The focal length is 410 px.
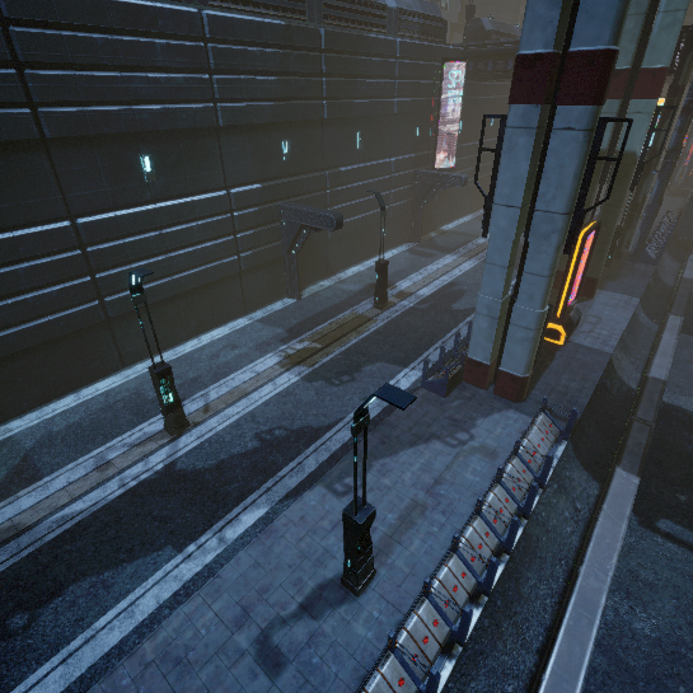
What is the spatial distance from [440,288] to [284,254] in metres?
8.81

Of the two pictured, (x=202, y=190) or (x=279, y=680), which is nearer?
(x=279, y=680)

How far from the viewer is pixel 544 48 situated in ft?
31.1

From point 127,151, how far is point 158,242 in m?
3.16

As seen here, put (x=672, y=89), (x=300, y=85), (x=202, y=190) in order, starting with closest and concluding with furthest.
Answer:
(x=202, y=190)
(x=300, y=85)
(x=672, y=89)

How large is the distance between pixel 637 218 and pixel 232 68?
26110mm

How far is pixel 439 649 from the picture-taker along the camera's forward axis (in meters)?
7.89

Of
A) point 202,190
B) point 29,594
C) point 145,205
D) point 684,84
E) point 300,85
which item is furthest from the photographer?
point 684,84

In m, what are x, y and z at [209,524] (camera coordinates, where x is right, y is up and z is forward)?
(-3.49, -4.52, 10.54)

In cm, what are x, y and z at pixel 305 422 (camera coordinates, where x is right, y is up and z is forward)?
(-135, -252, 1364)

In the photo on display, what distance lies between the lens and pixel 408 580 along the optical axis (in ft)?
30.4

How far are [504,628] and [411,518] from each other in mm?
2942

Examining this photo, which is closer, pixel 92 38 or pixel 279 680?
pixel 279 680

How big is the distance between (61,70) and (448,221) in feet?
90.7

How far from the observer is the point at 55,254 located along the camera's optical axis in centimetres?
1318

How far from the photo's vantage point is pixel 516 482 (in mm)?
10844

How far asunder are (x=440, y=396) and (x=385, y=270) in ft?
24.4

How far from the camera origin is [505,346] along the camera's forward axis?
1352 centimetres

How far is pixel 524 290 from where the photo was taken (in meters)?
12.3

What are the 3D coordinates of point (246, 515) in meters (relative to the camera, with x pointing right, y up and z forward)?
(-2.61, -4.38, 10.74)

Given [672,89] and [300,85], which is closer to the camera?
[300,85]

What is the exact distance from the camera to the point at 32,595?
30.0 feet

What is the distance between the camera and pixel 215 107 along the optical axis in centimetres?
1548
